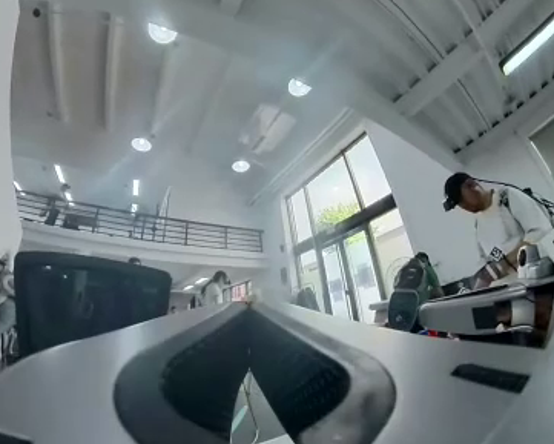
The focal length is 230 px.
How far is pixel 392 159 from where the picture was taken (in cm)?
416.9

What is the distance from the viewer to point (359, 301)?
16.018 feet

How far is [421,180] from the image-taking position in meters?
3.644

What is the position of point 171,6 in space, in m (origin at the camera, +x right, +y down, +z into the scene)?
(-0.564, -1.175, 0.852)

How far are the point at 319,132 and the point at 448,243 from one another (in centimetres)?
394.7

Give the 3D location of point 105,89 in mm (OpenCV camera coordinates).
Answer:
(-4095, -3068, 4028)

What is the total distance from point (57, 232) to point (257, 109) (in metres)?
5.567

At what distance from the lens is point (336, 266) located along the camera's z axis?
5.552 m

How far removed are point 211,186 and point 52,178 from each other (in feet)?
15.182

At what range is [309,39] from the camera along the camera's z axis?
138.1 cm

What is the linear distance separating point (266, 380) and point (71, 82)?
22.215ft

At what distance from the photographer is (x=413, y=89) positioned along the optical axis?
1.894 metres

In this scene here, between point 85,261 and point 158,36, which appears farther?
point 158,36

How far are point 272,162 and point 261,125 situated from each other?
1440mm

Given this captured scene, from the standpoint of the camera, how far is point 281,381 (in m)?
0.076

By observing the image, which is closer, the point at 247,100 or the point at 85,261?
the point at 85,261

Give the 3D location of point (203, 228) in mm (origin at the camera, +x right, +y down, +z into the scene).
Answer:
(-2142, 212, 6542)

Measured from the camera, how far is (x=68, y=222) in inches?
173.53

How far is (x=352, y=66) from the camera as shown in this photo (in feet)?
5.443

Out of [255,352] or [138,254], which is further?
[138,254]

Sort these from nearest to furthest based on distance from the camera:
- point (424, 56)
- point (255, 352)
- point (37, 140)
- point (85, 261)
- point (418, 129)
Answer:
point (255, 352), point (85, 261), point (424, 56), point (418, 129), point (37, 140)

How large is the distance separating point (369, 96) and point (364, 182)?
3444 millimetres

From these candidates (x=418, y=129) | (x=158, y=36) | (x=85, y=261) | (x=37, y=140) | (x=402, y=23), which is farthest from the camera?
(x=37, y=140)
